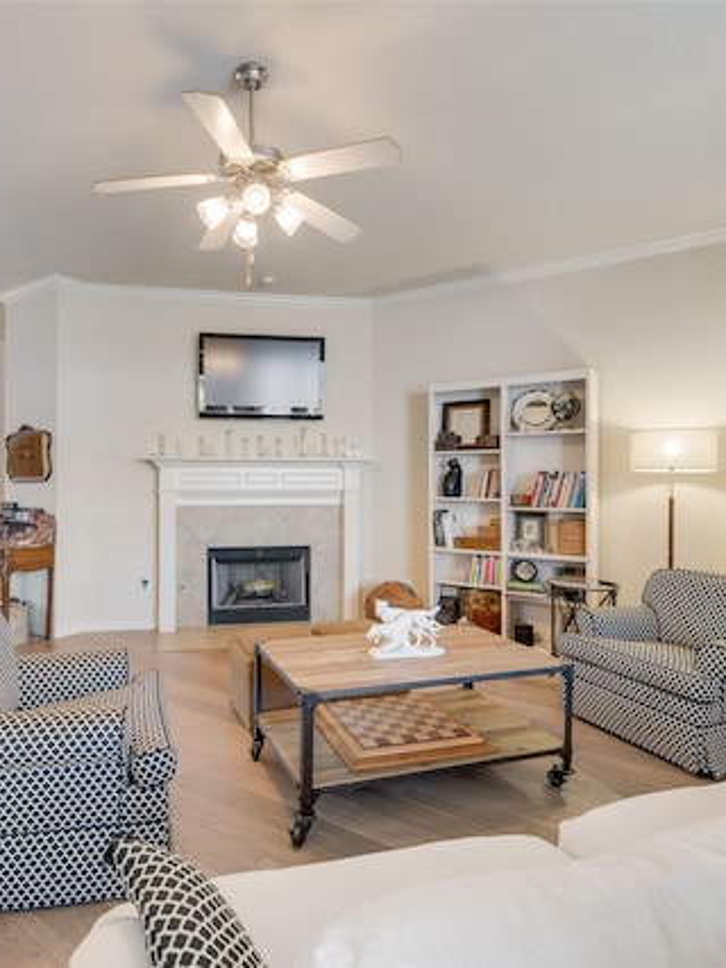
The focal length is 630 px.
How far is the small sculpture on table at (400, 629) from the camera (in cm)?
271.7
